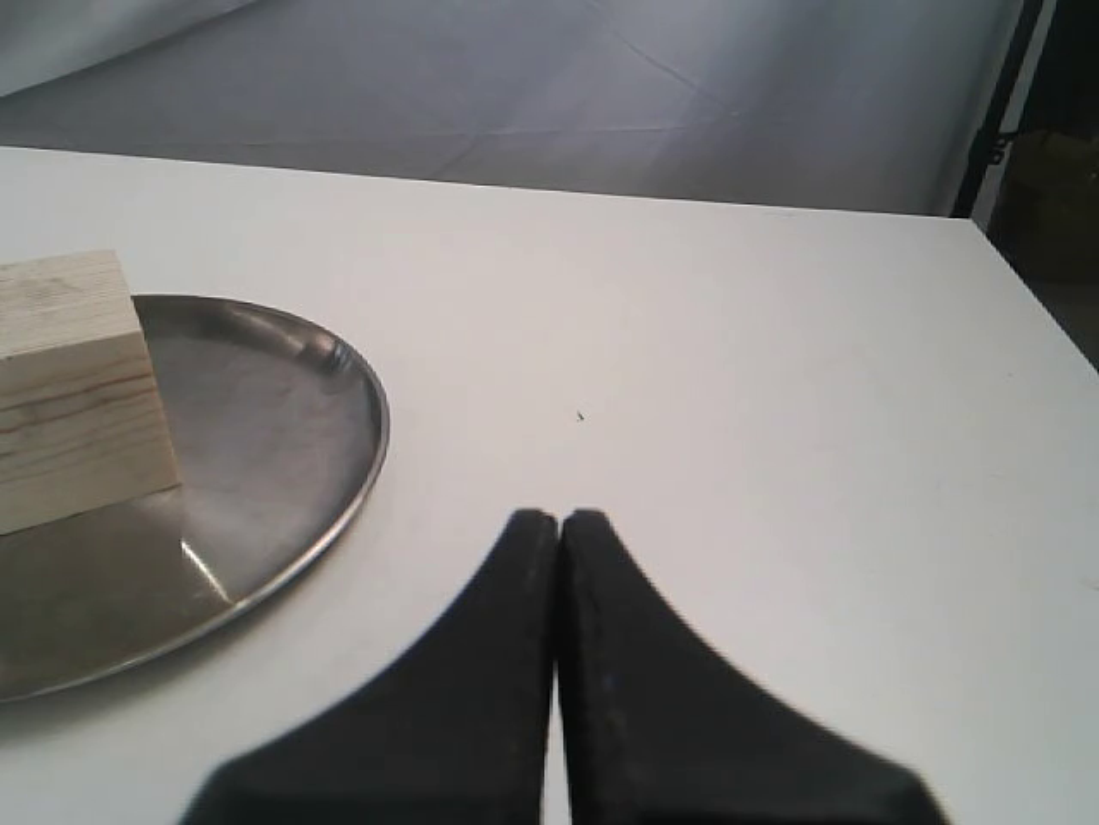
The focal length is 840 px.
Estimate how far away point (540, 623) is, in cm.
8.5
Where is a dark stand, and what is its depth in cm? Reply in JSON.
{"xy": [1005, 102], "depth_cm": 105.1}
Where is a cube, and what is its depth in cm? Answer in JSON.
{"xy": [69, 387], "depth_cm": 32.6}
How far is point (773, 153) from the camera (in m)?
1.11
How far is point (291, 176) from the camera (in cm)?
66.6
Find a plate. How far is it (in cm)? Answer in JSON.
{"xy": [292, 430], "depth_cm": 40.7}
